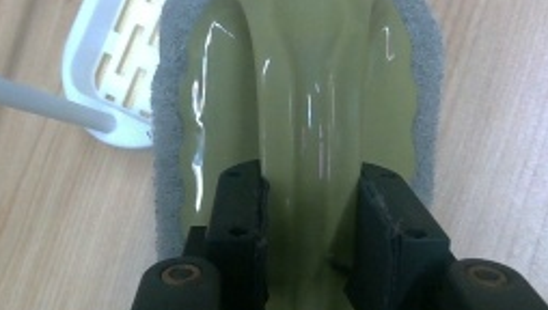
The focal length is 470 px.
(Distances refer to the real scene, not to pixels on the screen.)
| the spot at (404, 240) / the spot at (70, 44) distance | 165 millimetres |
| pixel of the scrubber | (296, 113) |
| pixel of the white tray | (113, 48) |
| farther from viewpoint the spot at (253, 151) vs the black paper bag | no black paper bag in view |
| the spot at (229, 237) camera range | 75 millimetres |
